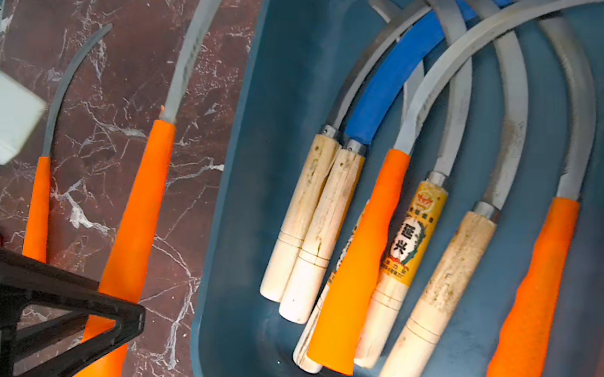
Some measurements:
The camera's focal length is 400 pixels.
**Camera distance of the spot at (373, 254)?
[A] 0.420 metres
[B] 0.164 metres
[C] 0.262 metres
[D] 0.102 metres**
C

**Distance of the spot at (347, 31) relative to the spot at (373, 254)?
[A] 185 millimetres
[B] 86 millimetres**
A

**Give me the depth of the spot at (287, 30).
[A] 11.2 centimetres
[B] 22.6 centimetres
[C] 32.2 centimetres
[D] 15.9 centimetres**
C

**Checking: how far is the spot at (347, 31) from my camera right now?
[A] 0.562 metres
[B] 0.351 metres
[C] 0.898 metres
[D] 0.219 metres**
B

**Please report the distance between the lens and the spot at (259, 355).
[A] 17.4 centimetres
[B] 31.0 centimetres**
B

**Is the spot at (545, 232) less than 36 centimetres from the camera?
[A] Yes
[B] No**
A

